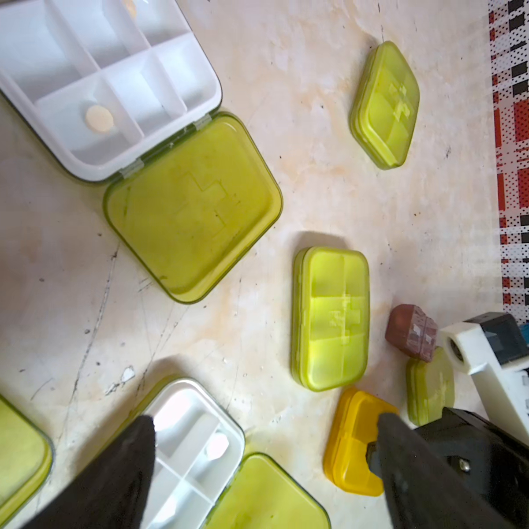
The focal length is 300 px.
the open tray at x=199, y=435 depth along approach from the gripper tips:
38 mm
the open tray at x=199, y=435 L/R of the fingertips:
Left
